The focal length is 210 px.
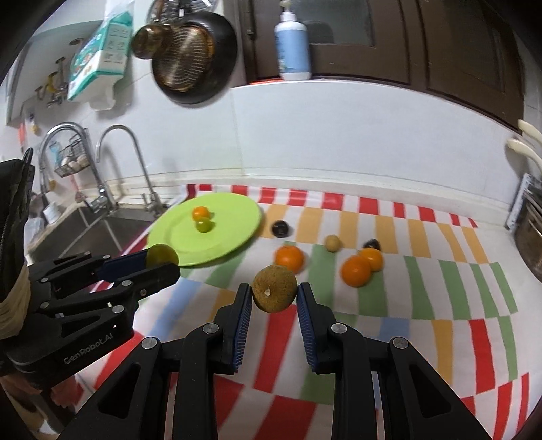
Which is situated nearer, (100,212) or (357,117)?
(357,117)

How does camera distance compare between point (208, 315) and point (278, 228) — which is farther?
point (278, 228)

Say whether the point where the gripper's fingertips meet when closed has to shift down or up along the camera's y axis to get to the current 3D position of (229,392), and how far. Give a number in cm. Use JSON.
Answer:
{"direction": "down", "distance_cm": 12.0}

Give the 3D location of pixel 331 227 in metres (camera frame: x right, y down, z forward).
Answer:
(0.099, -0.010, 0.351)

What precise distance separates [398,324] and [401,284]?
0.209 feet

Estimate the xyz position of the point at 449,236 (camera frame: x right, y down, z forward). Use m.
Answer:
(0.335, 0.007, 0.295)

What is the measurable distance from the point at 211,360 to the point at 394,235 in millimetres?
346

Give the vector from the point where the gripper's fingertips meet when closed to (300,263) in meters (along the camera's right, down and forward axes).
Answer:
(0.033, 0.003, 0.135)

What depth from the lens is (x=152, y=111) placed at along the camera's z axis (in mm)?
402

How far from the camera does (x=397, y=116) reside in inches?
11.36

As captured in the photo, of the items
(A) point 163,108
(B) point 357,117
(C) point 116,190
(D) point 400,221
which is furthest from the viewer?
(C) point 116,190

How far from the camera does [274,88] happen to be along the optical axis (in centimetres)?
32.2

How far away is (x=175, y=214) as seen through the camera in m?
0.406

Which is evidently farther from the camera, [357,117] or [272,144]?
[272,144]

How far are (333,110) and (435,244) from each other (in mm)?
301

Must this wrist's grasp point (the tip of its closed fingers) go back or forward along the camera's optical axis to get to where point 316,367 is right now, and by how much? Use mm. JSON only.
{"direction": "back", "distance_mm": 66}

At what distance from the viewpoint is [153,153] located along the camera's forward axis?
0.487 meters

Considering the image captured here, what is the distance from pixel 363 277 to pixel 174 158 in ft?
1.671

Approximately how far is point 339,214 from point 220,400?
351 mm

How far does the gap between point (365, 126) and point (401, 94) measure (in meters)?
0.101

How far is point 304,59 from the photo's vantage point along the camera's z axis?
0.285 m

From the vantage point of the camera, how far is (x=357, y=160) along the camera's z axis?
370 millimetres

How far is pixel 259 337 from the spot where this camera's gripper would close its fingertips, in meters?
0.111

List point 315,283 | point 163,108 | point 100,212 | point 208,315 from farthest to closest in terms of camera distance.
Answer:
1. point 100,212
2. point 163,108
3. point 315,283
4. point 208,315

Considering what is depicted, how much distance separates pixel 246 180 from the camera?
45.1cm

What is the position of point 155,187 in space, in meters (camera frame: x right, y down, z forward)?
(-0.354, -0.136, 0.542)

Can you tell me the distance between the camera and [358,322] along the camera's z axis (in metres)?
0.208
